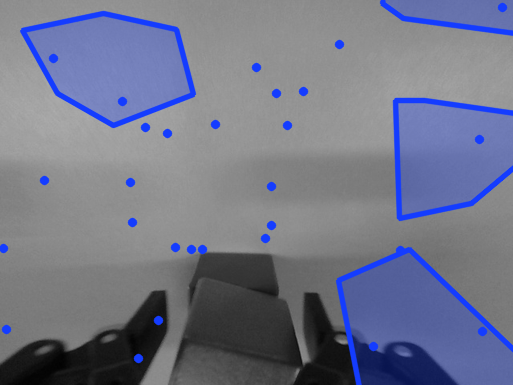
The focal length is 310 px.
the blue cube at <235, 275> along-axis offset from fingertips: 1 inch
